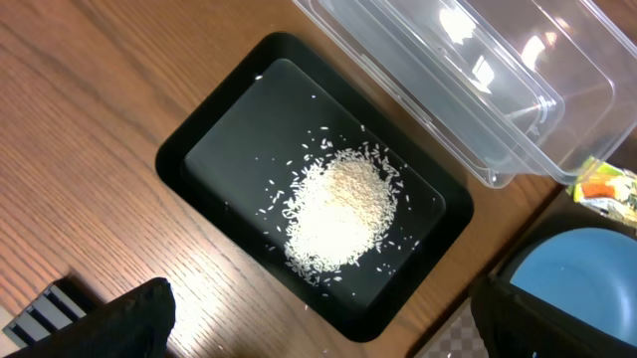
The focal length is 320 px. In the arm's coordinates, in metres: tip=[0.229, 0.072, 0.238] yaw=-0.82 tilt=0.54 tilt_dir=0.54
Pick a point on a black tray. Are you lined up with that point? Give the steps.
Black tray: at (284, 95)
Spot straight below the gripper: (290, 227)
Offset right in the image ≈ -0.009 m
Offset up in the image ≈ 0.141 m
Image right, in the arm's axes = (cos(yaw), sin(yaw)) = (cos(-0.82), sin(-0.82)) = (0.682, -0.731)
Image up, in the arm's axes = (-sin(yaw), cos(yaw)) = (0.731, 0.682)
Move = offset right × image right + offset up × image up = -0.009 × (0.682, -0.731) + 0.141 × (0.731, 0.682) = (0.097, 0.103) m
New position = tip + move = (0.229, 0.072) + (0.097, 0.103) = (0.326, 0.175) m
Distance to move = √(0.097² + 0.103²) = 0.141 m
Lined up (within 0.02 m)? 0.141 ≥ 0.02, so no
